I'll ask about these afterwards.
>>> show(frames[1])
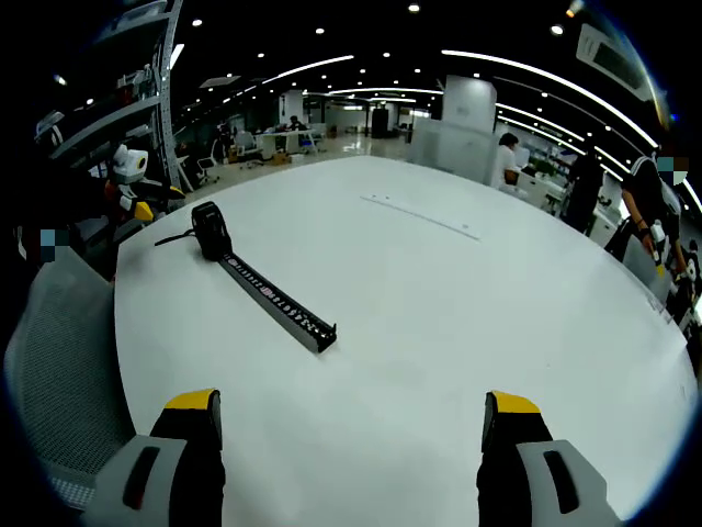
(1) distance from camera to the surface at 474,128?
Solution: roughly 0.811 metres
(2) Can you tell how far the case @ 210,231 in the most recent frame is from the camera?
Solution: roughly 0.304 metres
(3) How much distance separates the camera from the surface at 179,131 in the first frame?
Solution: roughly 3.316 metres
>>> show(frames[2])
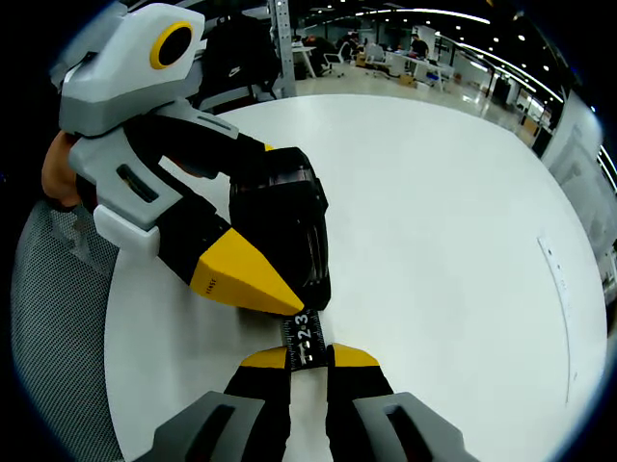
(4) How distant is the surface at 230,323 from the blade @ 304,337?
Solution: roughly 0.063 metres
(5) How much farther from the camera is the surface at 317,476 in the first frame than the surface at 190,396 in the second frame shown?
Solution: 0.023 metres
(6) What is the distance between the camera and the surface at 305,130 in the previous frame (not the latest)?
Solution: roughly 3.775 metres
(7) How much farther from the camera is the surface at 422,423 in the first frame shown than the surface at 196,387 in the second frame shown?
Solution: 0.055 metres
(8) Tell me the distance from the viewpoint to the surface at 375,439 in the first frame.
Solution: roughly 0.152 metres
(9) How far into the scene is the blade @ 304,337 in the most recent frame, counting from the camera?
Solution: roughly 0.106 metres
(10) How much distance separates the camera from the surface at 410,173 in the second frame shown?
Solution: roughly 0.212 metres
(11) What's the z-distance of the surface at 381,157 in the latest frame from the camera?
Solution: roughly 0.229 metres
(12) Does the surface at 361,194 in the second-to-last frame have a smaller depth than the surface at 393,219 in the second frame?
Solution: no
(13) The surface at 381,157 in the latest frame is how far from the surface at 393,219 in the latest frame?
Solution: roughly 0.103 metres
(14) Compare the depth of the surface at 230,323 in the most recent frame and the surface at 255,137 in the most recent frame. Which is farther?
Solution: the surface at 255,137 in the most recent frame
